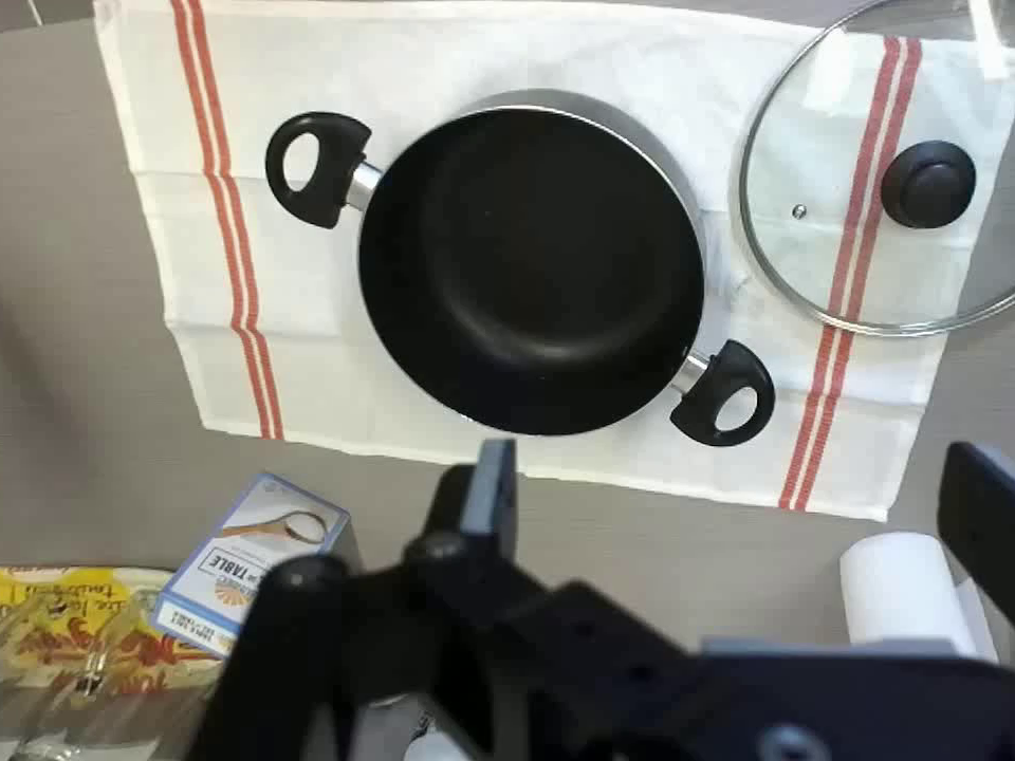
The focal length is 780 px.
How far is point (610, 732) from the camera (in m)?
0.080
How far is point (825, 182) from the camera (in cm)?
56.9
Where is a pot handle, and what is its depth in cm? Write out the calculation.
Pixel: (731, 373)
Endpoints: (691, 384), (773, 408)
Size in the image = √((773 - 691)² + (408 - 384)²) = 85 px
True size ≈ 6.1 cm
Distance = focal length · true size / size in the image = 780 · 6.1 / 85 = 56.0 cm
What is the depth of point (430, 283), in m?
0.643
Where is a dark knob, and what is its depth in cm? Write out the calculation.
Pixel: (928, 175)
Endpoints: (928, 142), (928, 227)
Size in the image = 227 - 142 = 85 px
True size ≈ 5.5 cm
Distance = focal length · true size / size in the image = 780 · 5.5 / 85 = 50.5 cm
